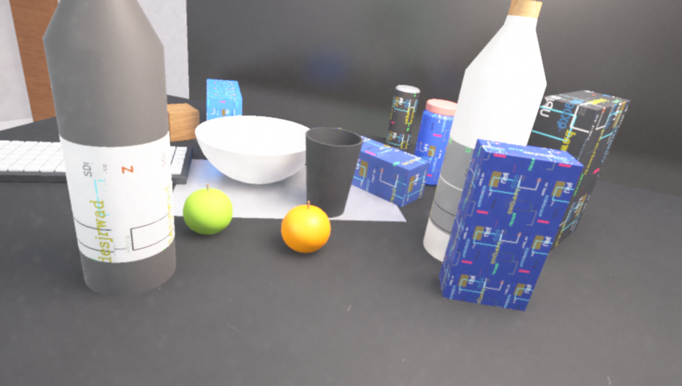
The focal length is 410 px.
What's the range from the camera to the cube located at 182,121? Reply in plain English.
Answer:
Somewhere near 79 centimetres.
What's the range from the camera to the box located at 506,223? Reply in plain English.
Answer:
Somewhere near 42 centimetres.
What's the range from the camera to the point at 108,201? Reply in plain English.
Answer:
Somewhere near 36 centimetres.
